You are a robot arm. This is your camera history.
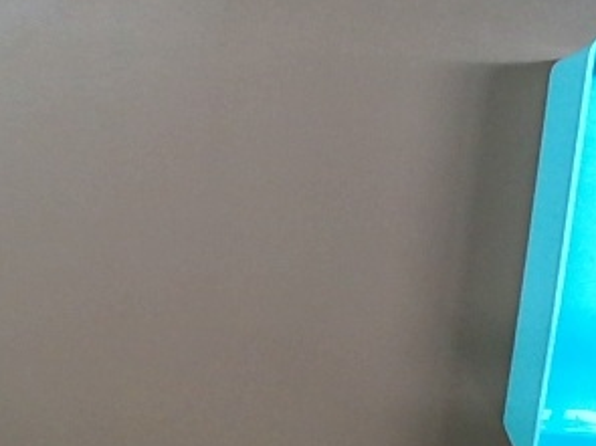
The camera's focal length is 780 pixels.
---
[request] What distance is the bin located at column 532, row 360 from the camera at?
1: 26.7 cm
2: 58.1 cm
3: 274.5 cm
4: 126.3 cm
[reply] 2
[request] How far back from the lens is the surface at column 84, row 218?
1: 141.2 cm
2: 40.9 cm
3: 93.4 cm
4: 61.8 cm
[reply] 4
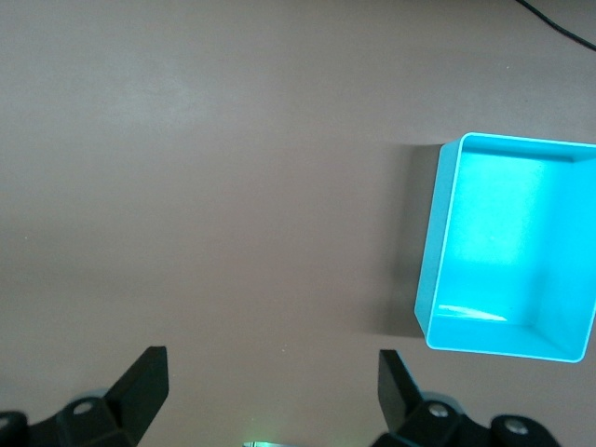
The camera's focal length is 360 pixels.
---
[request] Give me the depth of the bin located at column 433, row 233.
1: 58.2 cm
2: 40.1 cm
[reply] 1
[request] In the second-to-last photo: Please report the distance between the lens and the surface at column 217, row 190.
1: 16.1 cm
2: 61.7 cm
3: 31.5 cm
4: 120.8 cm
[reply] 2
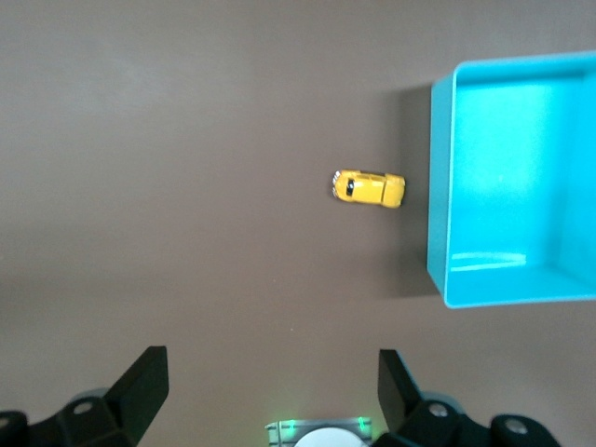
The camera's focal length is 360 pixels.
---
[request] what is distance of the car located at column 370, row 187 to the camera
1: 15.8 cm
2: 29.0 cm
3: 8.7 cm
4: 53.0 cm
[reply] 4
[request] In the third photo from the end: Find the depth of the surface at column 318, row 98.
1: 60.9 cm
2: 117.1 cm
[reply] 1
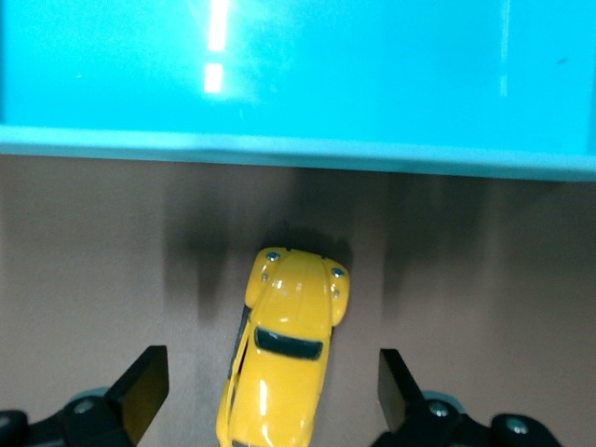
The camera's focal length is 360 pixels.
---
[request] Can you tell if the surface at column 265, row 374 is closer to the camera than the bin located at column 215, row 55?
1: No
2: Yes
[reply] 2
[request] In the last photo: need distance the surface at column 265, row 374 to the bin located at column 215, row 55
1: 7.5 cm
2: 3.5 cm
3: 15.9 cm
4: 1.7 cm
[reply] 3
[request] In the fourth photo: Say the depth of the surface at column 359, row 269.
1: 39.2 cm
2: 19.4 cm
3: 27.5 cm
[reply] 2
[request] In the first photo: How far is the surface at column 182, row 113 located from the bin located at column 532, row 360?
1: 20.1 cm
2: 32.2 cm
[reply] 2
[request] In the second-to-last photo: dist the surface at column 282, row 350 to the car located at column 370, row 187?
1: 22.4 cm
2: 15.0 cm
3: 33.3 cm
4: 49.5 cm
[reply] 3
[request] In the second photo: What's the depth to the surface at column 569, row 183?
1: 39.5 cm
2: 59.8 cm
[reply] 2
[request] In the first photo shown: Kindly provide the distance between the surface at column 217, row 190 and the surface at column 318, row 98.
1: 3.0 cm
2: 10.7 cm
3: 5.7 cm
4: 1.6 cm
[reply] 2
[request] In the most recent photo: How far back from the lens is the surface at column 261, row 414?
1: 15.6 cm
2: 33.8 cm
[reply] 1
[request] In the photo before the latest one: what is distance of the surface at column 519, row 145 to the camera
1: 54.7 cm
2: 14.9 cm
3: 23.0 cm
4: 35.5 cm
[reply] 1
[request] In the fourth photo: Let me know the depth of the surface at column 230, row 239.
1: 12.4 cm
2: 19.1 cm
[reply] 2
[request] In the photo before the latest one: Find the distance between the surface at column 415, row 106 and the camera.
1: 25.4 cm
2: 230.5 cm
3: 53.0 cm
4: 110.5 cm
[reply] 3
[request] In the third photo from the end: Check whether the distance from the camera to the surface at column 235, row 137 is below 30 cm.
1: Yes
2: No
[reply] 2
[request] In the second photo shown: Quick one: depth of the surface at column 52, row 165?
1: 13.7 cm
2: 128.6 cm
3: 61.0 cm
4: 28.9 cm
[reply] 3
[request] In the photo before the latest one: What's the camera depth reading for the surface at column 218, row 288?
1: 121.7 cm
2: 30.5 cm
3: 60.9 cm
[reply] 3
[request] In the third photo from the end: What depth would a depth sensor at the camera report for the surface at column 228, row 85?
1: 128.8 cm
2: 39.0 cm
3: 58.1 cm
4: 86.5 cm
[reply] 3
